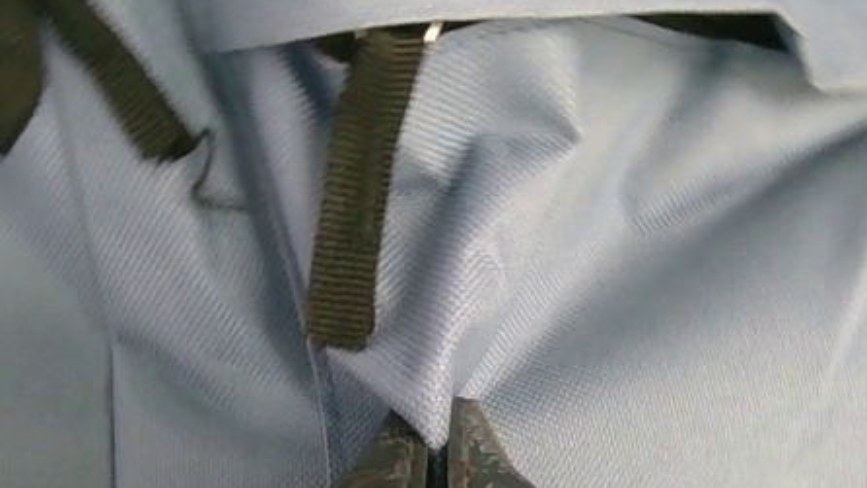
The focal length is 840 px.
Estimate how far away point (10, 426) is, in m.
0.160
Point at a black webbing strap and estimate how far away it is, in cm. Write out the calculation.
Position in the image: (356, 195)
Edge pixels: (329, 347), (393, 27)
Size in pixels = √((393 - 329)² + (347 - 27)²) = 326 px
Actual size ≈ 5.5 cm
Depth = focal length × actual size / size in pixels = 840 × 5.5 / 326 = 14.2 cm
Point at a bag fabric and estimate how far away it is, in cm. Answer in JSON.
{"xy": [541, 304], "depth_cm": 15.8}
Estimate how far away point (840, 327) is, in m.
0.165
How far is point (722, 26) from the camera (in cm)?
17.7
